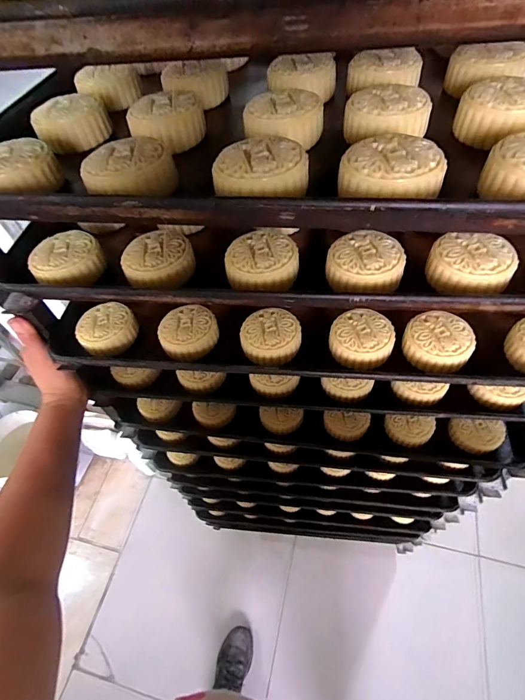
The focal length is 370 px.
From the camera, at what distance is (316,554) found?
1.28 meters

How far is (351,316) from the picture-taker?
407mm

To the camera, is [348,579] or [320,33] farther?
[348,579]

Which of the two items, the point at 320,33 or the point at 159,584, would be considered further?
the point at 159,584

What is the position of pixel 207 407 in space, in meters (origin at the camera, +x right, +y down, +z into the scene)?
(-0.084, 0.088, 0.569)

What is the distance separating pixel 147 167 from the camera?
0.864 feet

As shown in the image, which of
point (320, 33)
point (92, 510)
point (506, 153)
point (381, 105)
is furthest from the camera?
point (92, 510)

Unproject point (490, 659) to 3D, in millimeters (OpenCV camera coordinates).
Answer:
(672, 912, 1102)

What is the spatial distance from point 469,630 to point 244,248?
1.41 m

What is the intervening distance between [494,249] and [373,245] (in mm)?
97

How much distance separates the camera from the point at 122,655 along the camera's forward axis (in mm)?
1173

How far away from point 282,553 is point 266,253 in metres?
1.24

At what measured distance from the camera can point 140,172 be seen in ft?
0.86

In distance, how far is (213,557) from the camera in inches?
52.04

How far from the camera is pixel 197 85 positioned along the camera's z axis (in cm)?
36.7

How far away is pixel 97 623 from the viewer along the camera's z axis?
4.028 feet

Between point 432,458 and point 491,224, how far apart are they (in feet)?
1.32

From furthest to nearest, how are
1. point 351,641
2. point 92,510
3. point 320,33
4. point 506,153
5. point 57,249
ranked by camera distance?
point 92,510, point 351,641, point 57,249, point 506,153, point 320,33

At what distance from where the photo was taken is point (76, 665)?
1158 mm

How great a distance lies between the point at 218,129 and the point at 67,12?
26.6cm

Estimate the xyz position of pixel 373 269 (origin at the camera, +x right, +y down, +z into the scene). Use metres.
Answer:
(0.092, -0.067, 0.310)

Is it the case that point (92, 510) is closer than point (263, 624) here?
No

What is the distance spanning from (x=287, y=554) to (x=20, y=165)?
134.0cm
